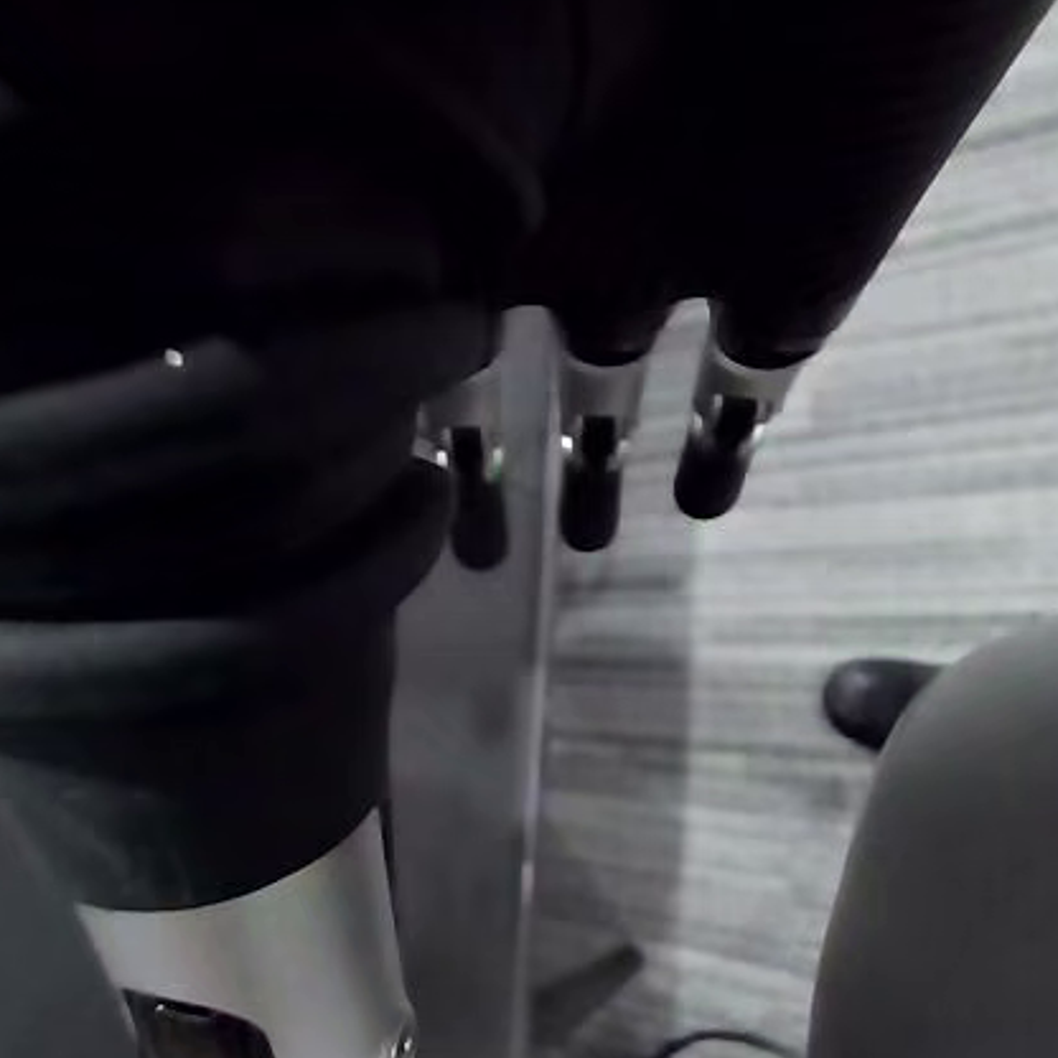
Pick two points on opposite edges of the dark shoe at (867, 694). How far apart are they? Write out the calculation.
Physical span ~ 6.7 cm
Endpoints: (839, 732), (894, 659)
Span in the image = sqrt((894 - 839)**2 + (732 - 659)**2) = 91 px
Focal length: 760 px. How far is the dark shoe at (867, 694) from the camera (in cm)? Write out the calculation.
Distance from the camera = focal length * physical span / span in the image = 760 * 6.7 / 91 = 56.0 cm
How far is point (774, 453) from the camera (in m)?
0.621
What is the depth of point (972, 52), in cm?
6.9
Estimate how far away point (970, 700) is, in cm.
16.8
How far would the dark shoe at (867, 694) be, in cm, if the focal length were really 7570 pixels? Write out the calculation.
Distance from the camera = focal length * physical span / span in the image = 7570 * 6.7 / 91 = 557.4 cm
